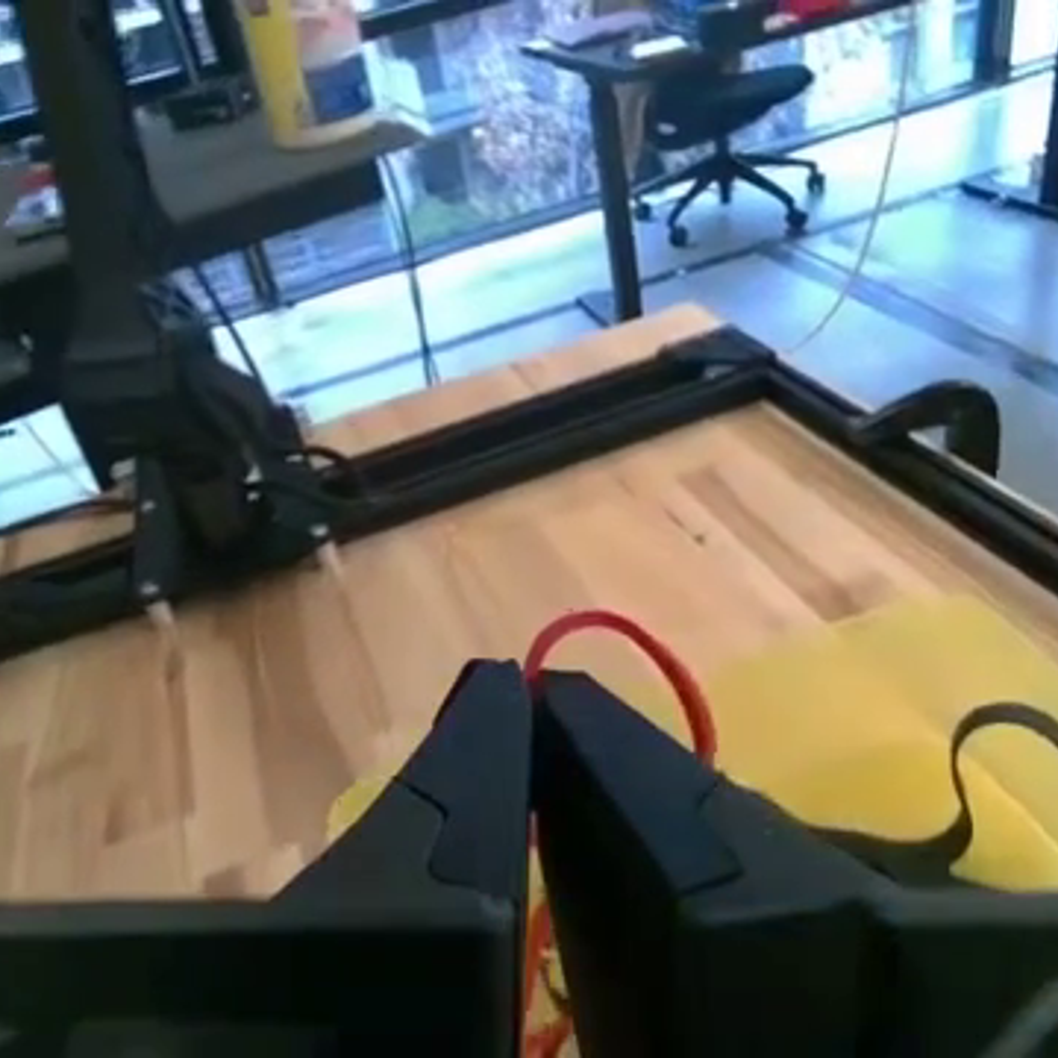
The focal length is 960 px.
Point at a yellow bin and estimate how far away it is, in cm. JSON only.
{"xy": [324, 57], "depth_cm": 89.9}
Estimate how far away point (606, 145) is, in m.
2.447
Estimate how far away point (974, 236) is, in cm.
290.3
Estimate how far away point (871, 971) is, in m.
0.037
